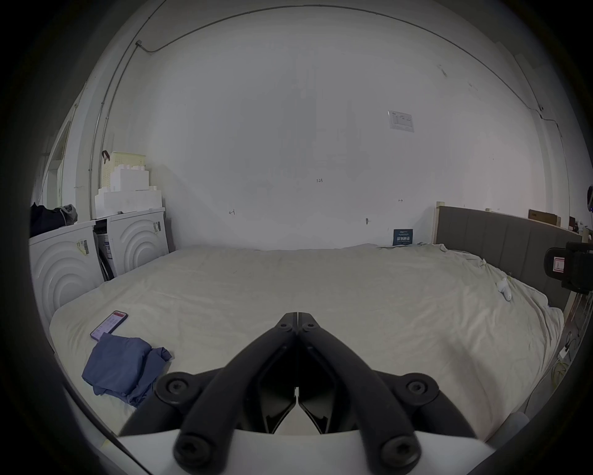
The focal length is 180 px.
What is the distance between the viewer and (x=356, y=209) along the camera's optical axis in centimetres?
116.2

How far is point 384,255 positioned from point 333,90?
3.973 feet

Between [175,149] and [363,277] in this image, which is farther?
[175,149]

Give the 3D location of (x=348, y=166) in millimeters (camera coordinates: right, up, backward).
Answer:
(350, 492, -1104)

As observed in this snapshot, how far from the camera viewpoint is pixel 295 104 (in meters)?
1.022

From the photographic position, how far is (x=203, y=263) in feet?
2.820

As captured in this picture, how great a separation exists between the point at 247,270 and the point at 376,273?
1.920ft

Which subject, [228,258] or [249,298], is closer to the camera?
[249,298]

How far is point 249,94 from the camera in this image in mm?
1012

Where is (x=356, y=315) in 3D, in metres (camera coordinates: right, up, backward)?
(0.169, -0.220, -0.448)

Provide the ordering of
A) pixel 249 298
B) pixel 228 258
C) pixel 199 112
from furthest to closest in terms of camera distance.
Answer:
pixel 199 112 > pixel 228 258 > pixel 249 298

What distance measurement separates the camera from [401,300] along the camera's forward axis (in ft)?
1.589

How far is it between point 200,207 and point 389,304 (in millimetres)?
1369

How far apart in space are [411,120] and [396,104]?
166 mm

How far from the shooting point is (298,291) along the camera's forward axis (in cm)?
59.6

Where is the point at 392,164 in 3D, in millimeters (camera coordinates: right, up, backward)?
(687, 530, -1075)

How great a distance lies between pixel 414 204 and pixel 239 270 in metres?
1.279

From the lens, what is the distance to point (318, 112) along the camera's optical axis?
102.8cm

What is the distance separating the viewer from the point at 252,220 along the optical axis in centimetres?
122.4

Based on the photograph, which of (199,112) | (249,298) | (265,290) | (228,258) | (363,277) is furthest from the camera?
(199,112)

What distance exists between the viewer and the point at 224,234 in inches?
49.53

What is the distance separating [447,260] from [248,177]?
53.40 inches

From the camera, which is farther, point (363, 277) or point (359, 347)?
point (363, 277)
